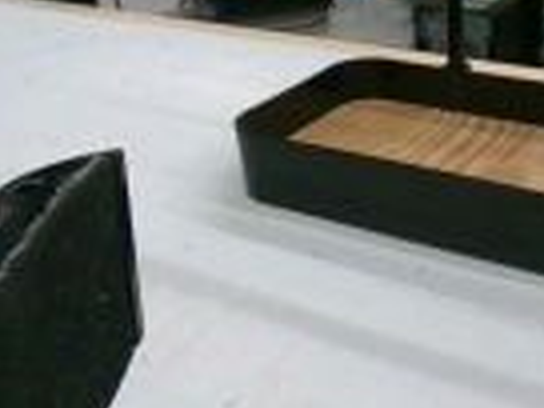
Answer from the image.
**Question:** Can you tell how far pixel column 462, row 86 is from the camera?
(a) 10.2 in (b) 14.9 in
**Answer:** b

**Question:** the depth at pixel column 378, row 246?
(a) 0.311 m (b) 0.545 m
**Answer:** a

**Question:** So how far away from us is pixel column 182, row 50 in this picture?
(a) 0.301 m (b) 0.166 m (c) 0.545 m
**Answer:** c

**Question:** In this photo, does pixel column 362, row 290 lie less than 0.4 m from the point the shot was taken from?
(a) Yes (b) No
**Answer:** a

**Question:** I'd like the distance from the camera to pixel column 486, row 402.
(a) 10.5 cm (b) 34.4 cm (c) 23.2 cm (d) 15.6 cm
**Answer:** c

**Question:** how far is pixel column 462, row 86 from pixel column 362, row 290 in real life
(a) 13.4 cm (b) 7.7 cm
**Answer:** a

